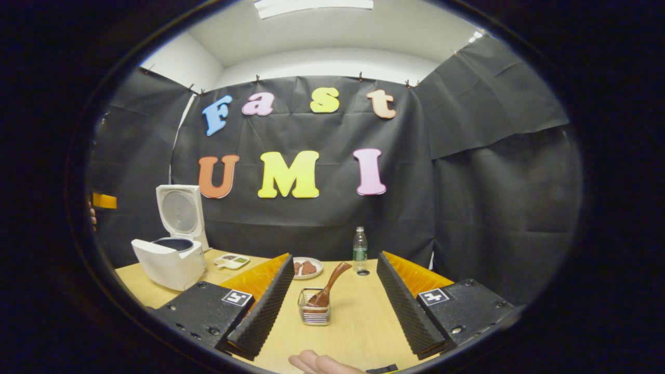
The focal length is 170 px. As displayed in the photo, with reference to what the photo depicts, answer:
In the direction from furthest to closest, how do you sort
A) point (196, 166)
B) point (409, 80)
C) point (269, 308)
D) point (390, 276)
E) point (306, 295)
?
point (409, 80), point (196, 166), point (306, 295), point (390, 276), point (269, 308)

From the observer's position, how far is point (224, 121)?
0.915 m

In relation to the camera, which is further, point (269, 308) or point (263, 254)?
point (263, 254)

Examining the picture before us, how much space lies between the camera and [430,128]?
906 mm

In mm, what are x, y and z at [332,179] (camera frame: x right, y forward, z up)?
(-6, 937, 65)

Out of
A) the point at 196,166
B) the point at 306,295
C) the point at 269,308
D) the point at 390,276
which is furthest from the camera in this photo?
the point at 196,166

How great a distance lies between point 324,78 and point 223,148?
3.091ft

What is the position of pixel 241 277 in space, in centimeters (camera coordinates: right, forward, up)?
(-6.8, 9.4, -7.3)

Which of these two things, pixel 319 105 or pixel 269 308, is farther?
pixel 319 105

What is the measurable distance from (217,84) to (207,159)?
0.997 metres

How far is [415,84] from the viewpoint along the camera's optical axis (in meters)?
1.051

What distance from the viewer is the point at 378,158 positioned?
3.084 feet

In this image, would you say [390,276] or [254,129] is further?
[254,129]

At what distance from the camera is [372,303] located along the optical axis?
400mm

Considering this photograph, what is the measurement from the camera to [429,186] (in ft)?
2.998

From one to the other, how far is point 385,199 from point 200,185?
118.7 centimetres

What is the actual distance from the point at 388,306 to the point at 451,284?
1.509ft

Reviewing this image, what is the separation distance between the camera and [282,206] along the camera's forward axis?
909mm

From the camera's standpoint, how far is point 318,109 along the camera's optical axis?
98.7 cm

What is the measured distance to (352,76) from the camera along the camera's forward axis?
1.068 meters

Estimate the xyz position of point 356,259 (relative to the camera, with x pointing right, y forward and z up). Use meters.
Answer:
(0.097, 0.651, -0.336)

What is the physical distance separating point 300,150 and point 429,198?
0.856m

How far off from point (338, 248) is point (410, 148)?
815 millimetres
